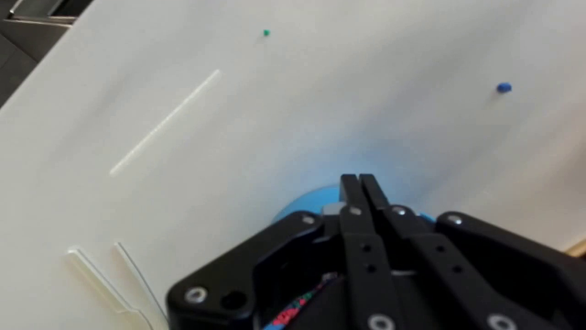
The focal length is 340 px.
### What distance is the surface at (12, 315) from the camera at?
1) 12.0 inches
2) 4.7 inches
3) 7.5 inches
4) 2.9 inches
1

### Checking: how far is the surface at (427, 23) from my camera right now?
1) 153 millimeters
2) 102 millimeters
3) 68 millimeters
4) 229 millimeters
4

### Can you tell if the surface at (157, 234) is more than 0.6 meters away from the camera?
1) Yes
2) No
2

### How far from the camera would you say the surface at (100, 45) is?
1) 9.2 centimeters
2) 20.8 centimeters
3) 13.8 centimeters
2

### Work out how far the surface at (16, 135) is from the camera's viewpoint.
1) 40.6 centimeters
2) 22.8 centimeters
2

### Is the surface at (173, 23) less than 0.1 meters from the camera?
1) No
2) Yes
1

